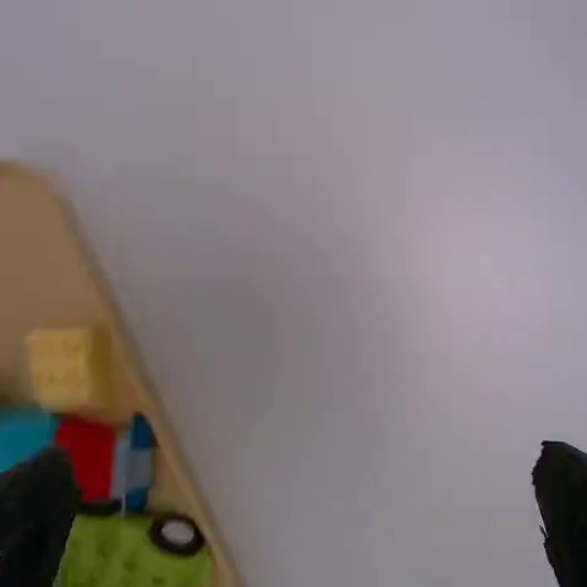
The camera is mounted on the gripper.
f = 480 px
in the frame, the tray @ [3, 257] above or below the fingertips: Above.
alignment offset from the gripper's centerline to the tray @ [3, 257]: 17 cm left, 2 cm down.
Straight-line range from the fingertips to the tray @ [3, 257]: 24 cm.
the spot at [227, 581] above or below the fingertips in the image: Below.
